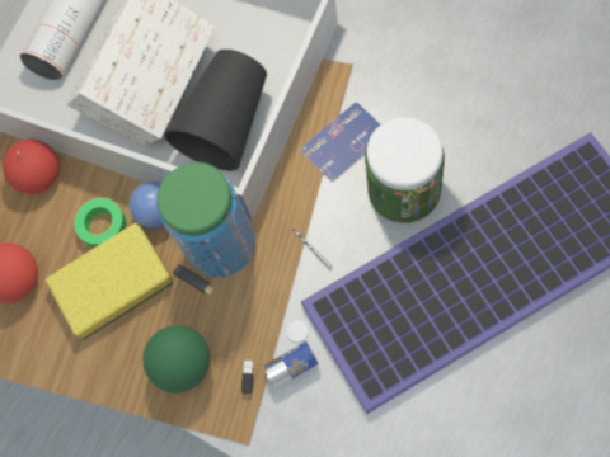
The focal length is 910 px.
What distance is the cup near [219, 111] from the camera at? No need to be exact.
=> approx. 0.94 metres
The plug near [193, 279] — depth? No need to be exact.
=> approx. 0.97 metres
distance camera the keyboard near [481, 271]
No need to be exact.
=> approx. 0.93 metres
